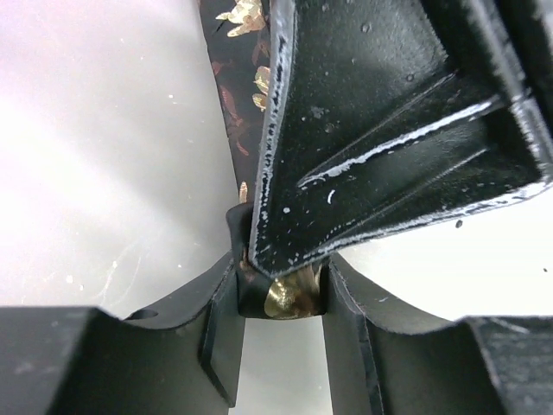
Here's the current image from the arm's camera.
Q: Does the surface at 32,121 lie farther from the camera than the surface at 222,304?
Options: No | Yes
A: Yes
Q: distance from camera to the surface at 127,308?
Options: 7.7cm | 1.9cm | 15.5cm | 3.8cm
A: 15.5cm
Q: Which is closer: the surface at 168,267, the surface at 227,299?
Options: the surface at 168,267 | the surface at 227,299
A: the surface at 227,299
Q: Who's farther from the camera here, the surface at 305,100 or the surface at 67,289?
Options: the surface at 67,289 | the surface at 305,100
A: the surface at 67,289
